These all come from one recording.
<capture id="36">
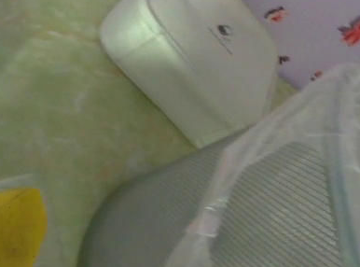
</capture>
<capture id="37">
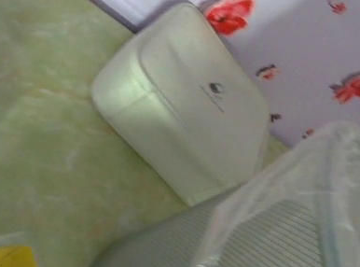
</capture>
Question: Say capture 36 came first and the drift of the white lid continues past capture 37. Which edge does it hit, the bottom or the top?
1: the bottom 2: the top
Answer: 1: the bottom

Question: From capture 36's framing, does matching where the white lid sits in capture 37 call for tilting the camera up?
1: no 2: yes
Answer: 2: yes

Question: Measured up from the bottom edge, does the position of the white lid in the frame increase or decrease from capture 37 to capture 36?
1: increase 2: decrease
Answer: 1: increase

